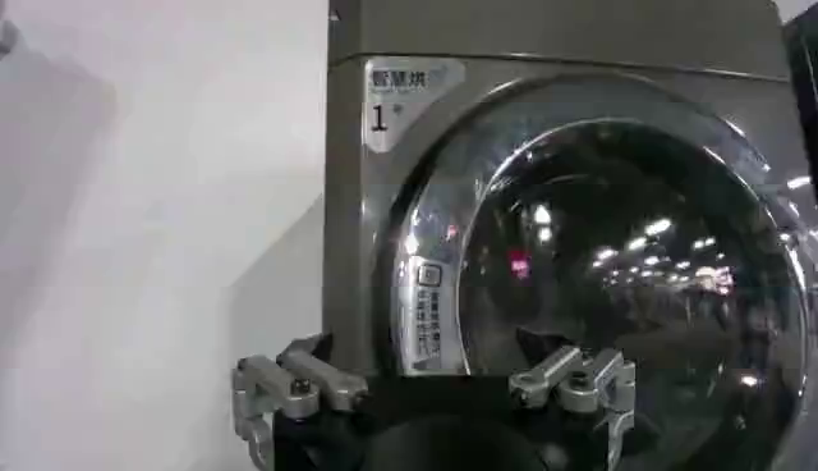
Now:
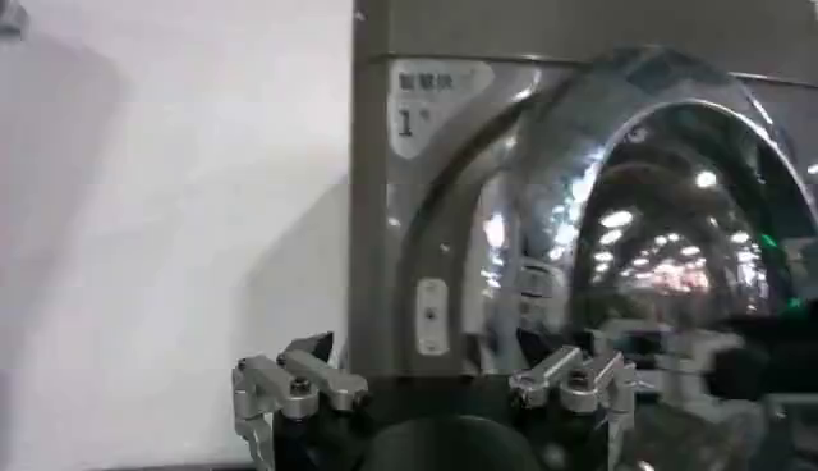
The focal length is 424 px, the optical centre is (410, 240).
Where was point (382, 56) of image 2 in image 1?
[355, 55]
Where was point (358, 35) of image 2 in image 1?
[332, 36]
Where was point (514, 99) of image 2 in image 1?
[487, 93]
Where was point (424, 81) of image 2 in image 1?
[397, 77]
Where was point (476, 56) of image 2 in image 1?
[447, 54]
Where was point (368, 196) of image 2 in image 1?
[342, 192]
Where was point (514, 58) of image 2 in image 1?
[488, 55]
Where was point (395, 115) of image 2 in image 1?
[368, 111]
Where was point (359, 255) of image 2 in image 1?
[334, 252]
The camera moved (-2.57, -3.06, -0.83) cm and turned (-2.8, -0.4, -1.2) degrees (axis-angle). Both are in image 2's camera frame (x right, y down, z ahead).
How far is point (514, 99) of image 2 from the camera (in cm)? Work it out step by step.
Same point in image 1: (487, 93)
Lens distortion: small
Without the rotation = (487, 93) rotated by (2.8, 0.4, 1.2) degrees = (495, 71)
Shift in y = 71 − 99 = -28 px
Pixels from centre = 71 − 240 = -169 px
Depth = (focal length × move down − pixels from centre × move ahead) / shift = (424 × (-3.06) − (-169) × (-0.83)) / (-28) = (-1297.44 − 140.27) / (-28) = -1437.71 / (-28) = 51.3 cm
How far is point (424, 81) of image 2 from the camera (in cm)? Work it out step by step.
Same point in image 1: (397, 77)
Lens distortion: small
Without the rotation = (397, 77) rotated by (2.8, 0.4, 1.2) degrees = (403, 53)
Shift in y = 53 − 81 = -28 px
Pixels from centre = 53 − 240 = -187 px
Depth = (focal length × move down − pixels from centre × move ahead) / shift = (424 × (-3.06) − (-187) × (-0.83)) / (-28) = (-1297.44 − 155.21) / (-28) = -1452.65 / (-28) = 51.9 cm
